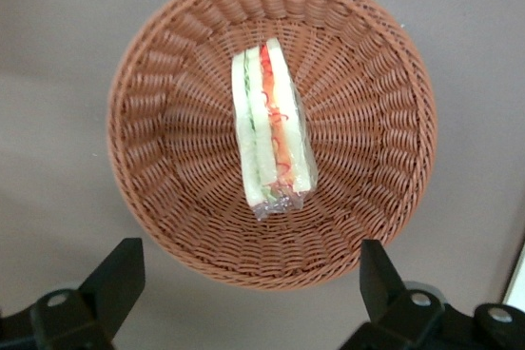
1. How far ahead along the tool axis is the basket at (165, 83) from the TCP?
20.7 centimeters.
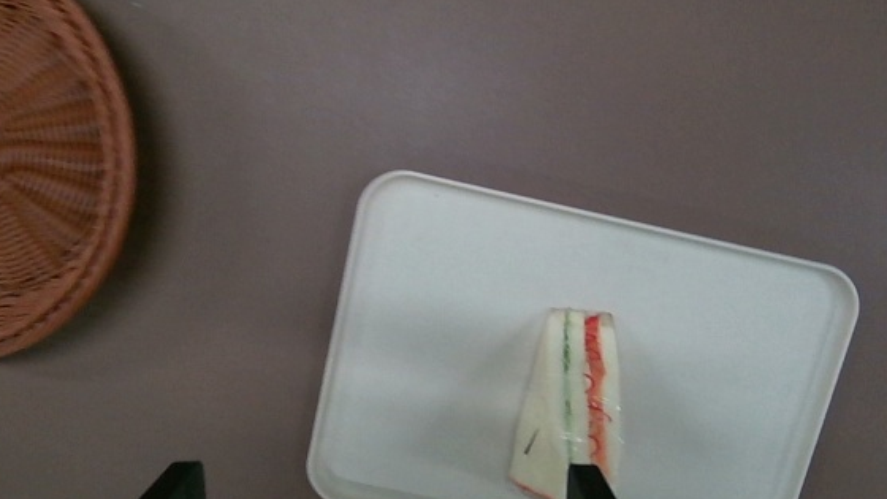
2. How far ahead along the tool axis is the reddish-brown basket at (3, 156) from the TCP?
29.8 centimeters.
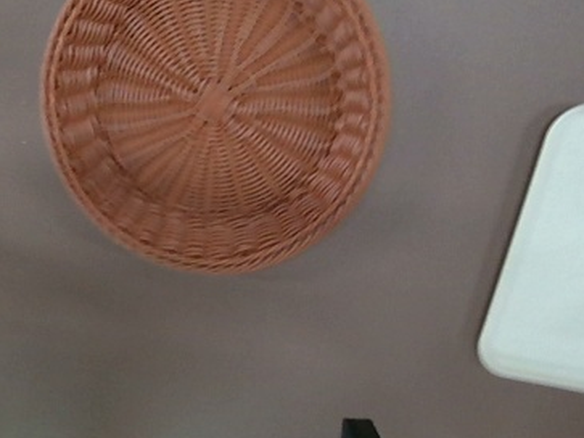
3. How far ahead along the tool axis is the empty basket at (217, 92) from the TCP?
41.8 centimeters.
